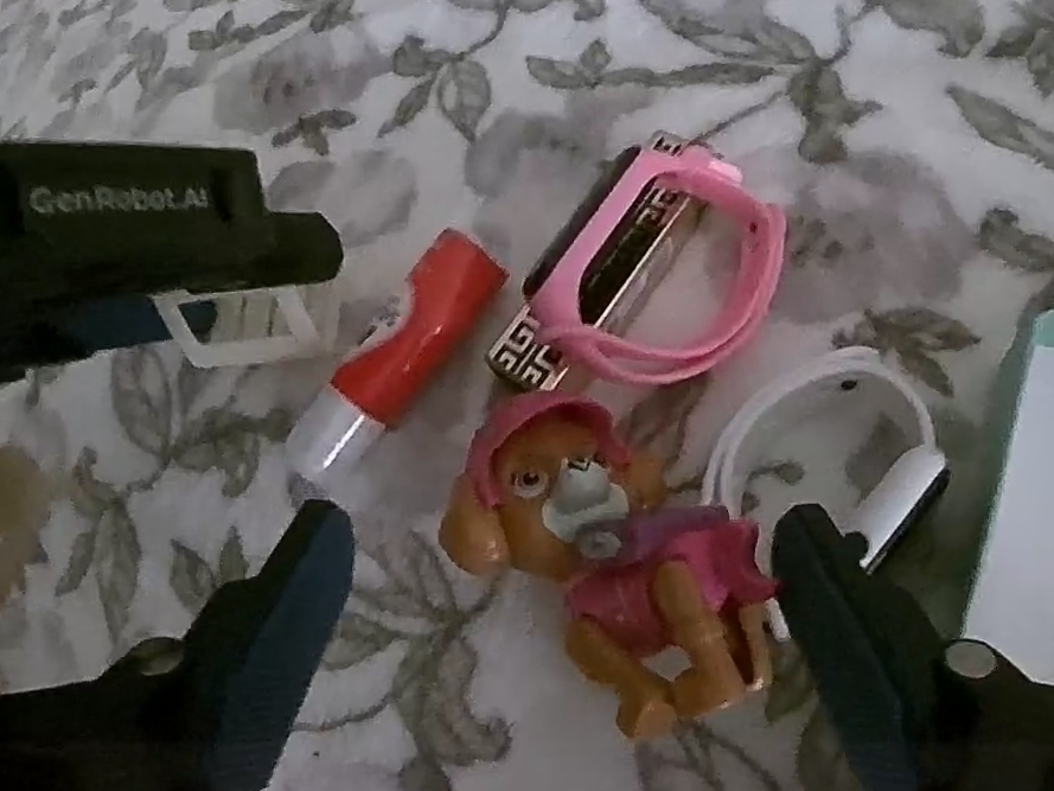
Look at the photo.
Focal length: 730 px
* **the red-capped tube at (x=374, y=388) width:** 1.9 cm
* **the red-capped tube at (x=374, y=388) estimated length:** 7.6 cm
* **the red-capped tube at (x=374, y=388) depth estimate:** 18.0 cm
